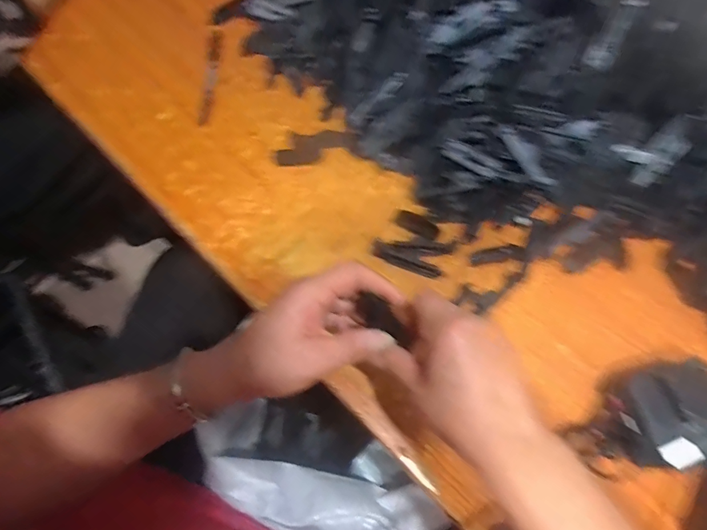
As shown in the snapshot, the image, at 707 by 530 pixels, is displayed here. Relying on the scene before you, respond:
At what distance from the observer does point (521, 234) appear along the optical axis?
1.455 ft

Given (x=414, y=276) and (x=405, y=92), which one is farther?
(x=405, y=92)

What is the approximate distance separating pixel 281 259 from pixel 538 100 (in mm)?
315

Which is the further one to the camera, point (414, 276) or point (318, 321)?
point (414, 276)

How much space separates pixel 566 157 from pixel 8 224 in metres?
0.804

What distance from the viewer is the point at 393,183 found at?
46.2cm

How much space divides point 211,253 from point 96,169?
350mm

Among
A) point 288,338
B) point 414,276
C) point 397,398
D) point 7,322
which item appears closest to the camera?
point 288,338

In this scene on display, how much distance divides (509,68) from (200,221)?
0.355 m

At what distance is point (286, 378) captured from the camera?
29.0 cm

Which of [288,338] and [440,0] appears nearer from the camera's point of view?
[288,338]

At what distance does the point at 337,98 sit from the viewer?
503 millimetres

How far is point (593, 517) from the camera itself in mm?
223

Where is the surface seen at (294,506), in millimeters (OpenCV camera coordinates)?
(-58, 236, 421)

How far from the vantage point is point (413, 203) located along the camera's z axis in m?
0.450

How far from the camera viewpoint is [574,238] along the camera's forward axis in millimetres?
442

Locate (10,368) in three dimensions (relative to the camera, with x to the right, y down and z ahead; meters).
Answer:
(-0.657, 0.199, 0.829)

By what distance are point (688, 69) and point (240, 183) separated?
1.564ft

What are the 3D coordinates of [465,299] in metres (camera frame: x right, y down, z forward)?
(0.108, 0.033, 0.414)

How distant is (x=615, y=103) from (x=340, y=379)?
0.406 metres

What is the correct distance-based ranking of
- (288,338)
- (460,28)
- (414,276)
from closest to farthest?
(288,338) → (414,276) → (460,28)

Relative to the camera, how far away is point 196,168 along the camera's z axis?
46.5 cm

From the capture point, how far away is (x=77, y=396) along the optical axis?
0.999ft
